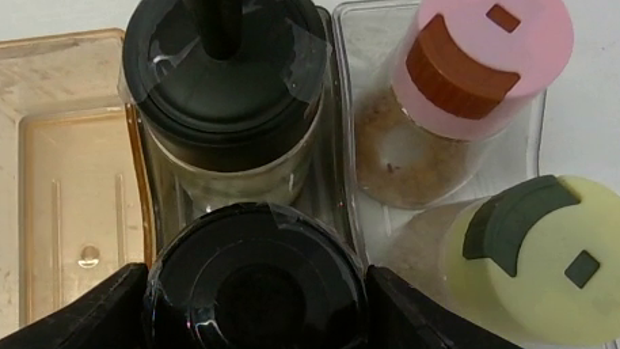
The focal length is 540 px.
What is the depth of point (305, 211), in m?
0.252
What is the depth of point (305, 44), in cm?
15.4
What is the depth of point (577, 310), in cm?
13.7
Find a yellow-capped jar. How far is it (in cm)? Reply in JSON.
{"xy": [552, 258], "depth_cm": 14.0}
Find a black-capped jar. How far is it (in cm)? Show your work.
Pixel: (257, 345)
Edges: (144, 326), (366, 319)
Span in pixels = sqrt((366 - 144)^2 + (326 - 319)^2) = 222 px
True span: about 5.1 cm
Distance = focal length * true span / span in pixels = 540 * 5.1 / 222 = 12.4 cm
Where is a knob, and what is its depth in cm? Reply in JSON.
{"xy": [221, 54], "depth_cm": 14.9}
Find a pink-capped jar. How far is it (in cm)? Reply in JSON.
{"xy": [478, 54], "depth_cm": 15.3}
